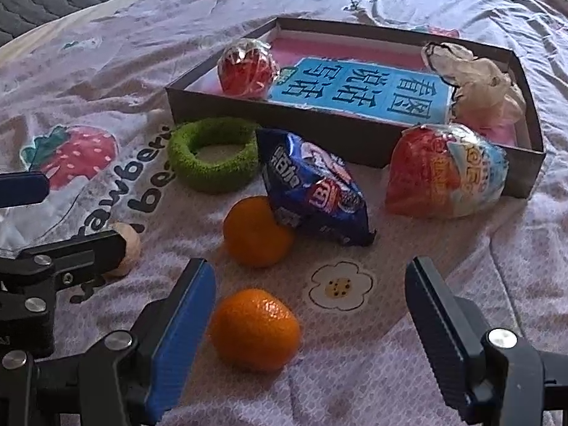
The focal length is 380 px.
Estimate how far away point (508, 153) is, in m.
0.225
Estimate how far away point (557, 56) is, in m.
0.437
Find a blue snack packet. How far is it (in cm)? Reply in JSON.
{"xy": [315, 196], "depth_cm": 18.4}
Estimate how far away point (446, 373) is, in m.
0.075
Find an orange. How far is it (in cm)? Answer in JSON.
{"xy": [253, 332], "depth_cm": 14.4}
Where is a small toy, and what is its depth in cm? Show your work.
Location: (246, 67)
Edges: (217, 68), (279, 68)
Apparent size = 279 - 217 = 62 px
Real size: about 5.4 cm
Distance from the camera = focal length * real size / apparent size = 380 * 5.4 / 62 = 33.1 cm
